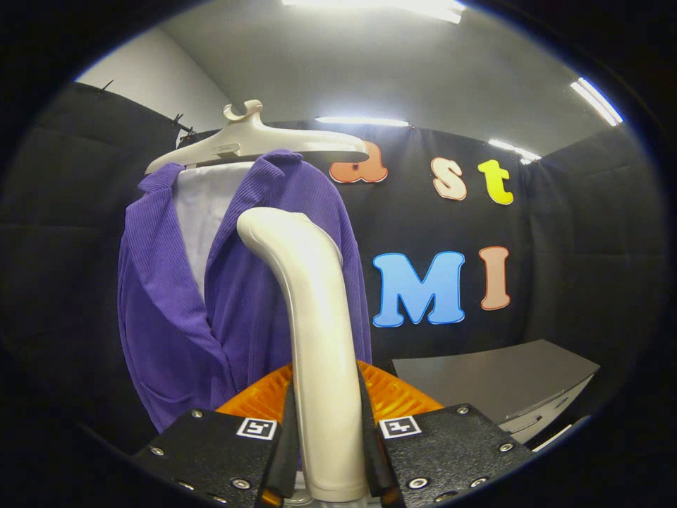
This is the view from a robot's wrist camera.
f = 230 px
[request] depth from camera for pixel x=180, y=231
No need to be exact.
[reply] 25 centimetres
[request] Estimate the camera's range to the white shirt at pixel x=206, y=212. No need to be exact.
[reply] 25 centimetres
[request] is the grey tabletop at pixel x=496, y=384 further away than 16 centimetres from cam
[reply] yep
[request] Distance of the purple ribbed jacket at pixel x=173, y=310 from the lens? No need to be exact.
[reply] 20 centimetres
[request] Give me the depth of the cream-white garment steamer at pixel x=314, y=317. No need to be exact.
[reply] 11 centimetres
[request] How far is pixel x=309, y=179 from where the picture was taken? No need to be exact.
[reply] 23 centimetres
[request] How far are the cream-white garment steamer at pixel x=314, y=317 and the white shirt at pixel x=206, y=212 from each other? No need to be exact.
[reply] 22 centimetres
